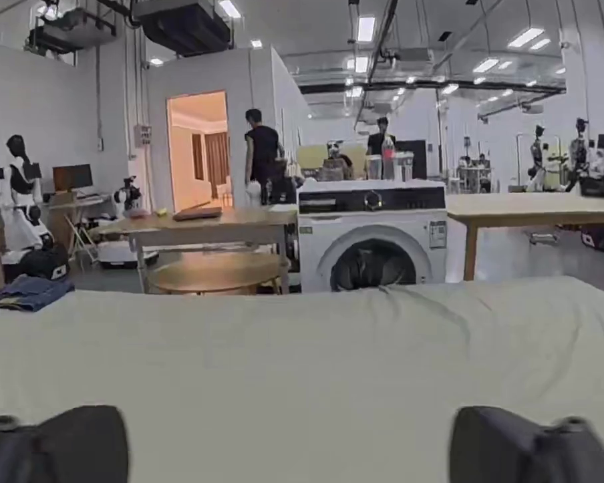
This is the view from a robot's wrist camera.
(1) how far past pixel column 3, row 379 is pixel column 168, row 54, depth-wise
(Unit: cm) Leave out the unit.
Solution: 574.5
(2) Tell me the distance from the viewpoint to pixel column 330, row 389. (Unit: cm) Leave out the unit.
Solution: 60.1
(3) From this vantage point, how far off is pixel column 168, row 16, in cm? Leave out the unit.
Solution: 467.8
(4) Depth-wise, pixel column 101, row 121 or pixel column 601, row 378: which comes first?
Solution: pixel column 601, row 378
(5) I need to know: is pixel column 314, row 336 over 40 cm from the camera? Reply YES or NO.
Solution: YES
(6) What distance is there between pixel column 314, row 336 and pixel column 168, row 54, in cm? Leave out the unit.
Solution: 711.8
